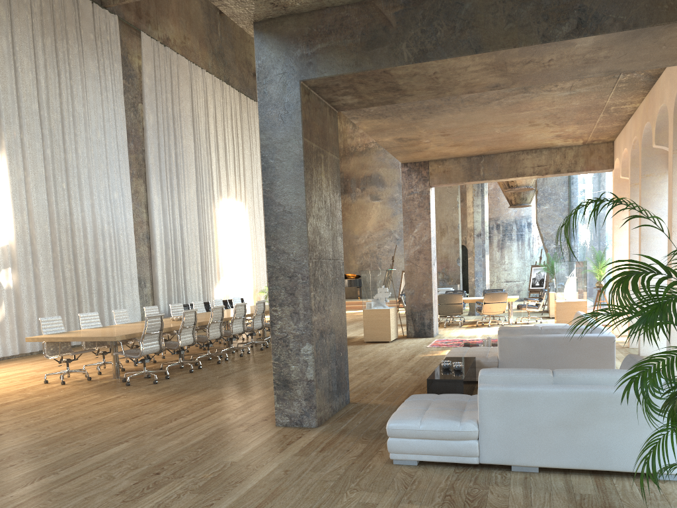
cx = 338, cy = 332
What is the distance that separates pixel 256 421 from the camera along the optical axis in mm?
6015

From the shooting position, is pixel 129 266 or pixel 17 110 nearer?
pixel 17 110

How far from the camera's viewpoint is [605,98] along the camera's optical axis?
8.46 m

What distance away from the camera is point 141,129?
16864 millimetres

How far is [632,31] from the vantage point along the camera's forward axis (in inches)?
179

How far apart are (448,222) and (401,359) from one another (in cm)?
1067

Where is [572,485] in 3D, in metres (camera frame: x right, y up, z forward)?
(1.57, -1.02, 3.90)

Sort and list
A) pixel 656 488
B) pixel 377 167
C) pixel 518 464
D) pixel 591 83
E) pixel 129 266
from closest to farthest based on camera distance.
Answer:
pixel 656 488, pixel 518 464, pixel 591 83, pixel 129 266, pixel 377 167

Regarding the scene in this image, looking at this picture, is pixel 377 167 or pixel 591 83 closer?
pixel 591 83

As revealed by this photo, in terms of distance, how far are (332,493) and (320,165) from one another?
3367 millimetres

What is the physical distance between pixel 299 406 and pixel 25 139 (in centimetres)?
1071

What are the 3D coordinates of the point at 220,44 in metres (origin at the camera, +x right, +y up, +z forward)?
(-4.33, 10.57, 21.34)

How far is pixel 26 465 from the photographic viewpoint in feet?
15.9

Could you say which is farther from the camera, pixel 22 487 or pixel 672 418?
pixel 22 487

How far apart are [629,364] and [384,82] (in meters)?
3.33

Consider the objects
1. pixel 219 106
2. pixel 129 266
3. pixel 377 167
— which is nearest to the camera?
pixel 129 266

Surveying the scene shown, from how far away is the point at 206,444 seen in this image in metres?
5.25

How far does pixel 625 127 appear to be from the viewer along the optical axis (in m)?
10.2

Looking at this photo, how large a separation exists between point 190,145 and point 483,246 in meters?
10.4

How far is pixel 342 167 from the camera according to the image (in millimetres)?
27342

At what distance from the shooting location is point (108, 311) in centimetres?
1523

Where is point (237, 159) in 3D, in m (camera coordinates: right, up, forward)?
(-3.83, 6.60, 22.09)

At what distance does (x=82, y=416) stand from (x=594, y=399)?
5.39 meters
